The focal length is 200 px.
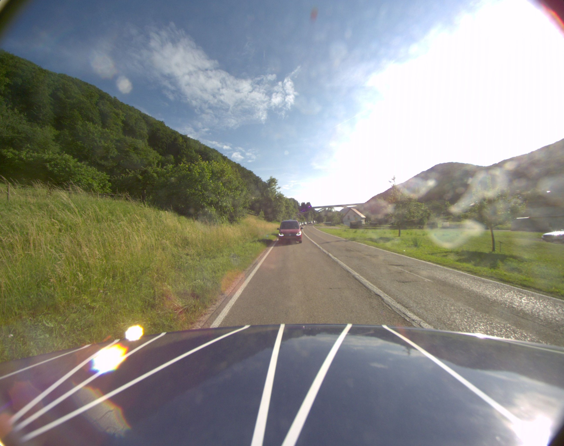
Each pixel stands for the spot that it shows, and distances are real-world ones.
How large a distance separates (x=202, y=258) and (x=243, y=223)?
20779 millimetres

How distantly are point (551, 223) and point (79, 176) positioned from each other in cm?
6050

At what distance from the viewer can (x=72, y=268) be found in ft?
15.1

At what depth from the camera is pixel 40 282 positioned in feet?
12.2

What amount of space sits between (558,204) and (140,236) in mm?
52963

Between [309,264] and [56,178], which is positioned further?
[56,178]

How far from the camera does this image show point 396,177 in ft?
75.3

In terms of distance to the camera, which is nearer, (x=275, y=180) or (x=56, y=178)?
(x=56, y=178)

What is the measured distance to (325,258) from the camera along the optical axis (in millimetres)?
8896

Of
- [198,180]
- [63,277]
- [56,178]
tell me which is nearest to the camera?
[63,277]

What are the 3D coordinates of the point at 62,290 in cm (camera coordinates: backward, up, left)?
(-325, -106, 362)

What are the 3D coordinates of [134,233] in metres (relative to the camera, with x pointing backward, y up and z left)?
(-7.93, -0.35, 5.93)

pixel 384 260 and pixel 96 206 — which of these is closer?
pixel 384 260

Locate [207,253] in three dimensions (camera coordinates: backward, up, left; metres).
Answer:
(-8.62, -1.23, 3.30)

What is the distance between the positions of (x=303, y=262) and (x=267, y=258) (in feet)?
6.42

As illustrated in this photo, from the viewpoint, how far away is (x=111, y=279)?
431cm

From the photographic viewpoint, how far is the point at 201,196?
1549cm

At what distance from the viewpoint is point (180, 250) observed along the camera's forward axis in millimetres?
8340

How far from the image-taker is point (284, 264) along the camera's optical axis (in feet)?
25.8

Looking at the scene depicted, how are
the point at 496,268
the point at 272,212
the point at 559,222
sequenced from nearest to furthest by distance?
the point at 496,268
the point at 559,222
the point at 272,212

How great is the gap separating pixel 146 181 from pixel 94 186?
1006cm

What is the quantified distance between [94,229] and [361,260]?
935 centimetres

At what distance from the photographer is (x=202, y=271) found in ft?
19.8
